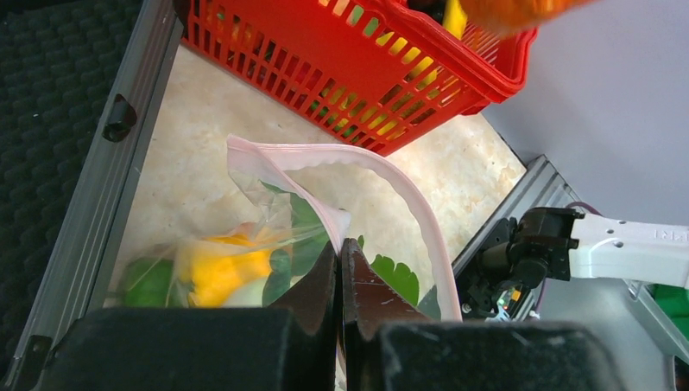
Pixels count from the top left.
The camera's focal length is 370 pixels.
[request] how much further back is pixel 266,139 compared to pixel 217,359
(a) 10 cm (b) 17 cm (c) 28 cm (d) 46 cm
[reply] d
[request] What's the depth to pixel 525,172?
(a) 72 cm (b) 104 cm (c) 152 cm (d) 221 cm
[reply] a
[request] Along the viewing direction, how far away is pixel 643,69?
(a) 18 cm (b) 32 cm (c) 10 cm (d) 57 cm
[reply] d
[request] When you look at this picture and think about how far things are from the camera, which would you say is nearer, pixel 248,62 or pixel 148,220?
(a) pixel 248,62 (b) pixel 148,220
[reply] b
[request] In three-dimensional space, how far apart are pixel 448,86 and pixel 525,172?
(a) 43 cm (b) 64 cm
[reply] a
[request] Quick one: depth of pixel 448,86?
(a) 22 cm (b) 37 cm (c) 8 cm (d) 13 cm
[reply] b
